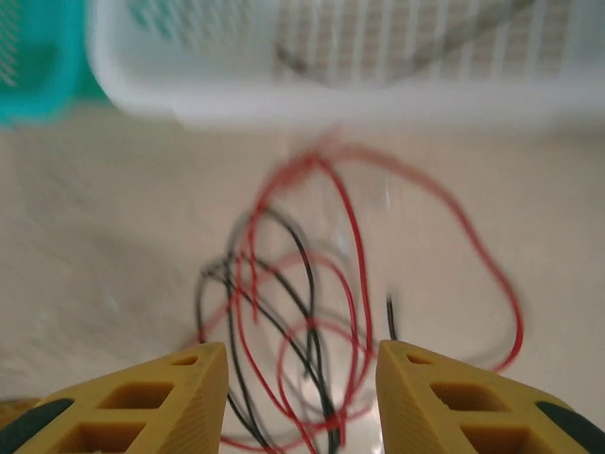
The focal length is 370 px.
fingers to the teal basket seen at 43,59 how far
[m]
0.426 m.
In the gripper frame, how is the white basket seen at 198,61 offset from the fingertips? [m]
Left: 0.064 m, up: 0.060 m and forward: 0.174 m.
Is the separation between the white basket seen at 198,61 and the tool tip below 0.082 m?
No.
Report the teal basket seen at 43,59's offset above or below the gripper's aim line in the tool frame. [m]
Up: 0.054 m.
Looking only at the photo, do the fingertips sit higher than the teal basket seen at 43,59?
No.
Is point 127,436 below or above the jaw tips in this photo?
Below.
